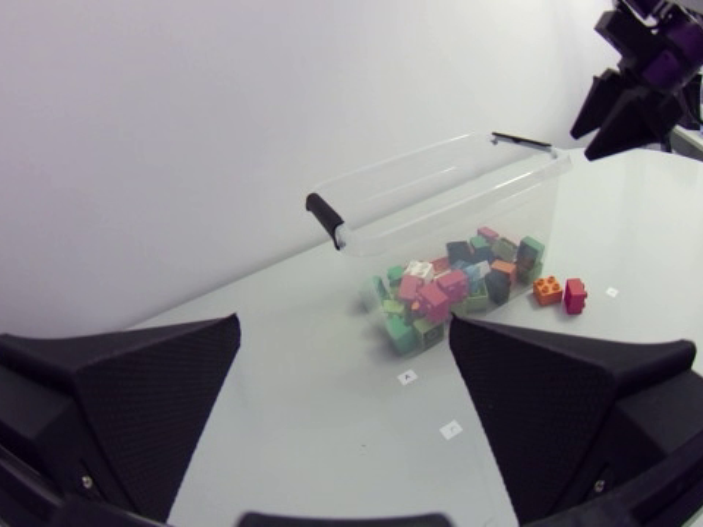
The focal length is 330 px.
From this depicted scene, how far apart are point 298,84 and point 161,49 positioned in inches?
10.12

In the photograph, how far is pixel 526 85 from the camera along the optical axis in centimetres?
71.2

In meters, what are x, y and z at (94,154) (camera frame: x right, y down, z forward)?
(-0.450, -0.182, 0.429)

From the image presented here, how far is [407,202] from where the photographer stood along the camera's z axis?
447mm

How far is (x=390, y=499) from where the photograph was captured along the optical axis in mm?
235

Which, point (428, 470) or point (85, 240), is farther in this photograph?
point (85, 240)

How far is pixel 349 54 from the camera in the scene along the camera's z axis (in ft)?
1.75

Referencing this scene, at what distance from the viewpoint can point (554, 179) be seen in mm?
314

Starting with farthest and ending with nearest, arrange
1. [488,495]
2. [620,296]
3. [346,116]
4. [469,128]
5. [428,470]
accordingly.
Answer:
[469,128]
[346,116]
[620,296]
[428,470]
[488,495]

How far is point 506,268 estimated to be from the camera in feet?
1.17

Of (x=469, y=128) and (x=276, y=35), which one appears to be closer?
(x=276, y=35)

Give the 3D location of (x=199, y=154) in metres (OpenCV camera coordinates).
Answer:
(-0.265, -0.187, 0.514)

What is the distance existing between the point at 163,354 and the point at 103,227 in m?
0.60

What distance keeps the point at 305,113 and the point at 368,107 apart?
0.13 metres

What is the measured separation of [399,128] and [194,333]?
0.65 metres

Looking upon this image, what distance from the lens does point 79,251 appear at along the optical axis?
0.48 m

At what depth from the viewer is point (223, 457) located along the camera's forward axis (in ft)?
0.99

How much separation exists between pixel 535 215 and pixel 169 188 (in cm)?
56.8

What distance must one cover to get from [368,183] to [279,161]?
0.23 meters

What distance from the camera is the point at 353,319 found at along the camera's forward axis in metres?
0.45

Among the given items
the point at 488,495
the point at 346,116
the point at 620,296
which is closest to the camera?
the point at 488,495

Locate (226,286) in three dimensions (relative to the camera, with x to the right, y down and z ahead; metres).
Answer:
(-0.243, 0.047, 0.614)

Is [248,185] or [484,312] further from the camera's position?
[248,185]
